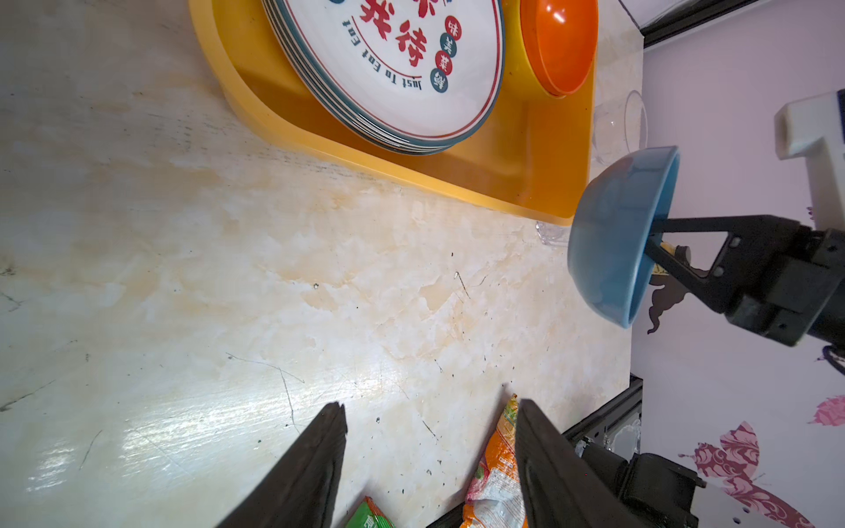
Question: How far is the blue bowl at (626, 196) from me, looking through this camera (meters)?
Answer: 0.184 m

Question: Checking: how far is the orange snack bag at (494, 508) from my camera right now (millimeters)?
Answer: 318 mm

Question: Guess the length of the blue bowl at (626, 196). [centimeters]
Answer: 10.7 cm

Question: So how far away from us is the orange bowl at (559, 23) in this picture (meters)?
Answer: 0.329 m

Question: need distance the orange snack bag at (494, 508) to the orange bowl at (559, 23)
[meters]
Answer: 0.505 m

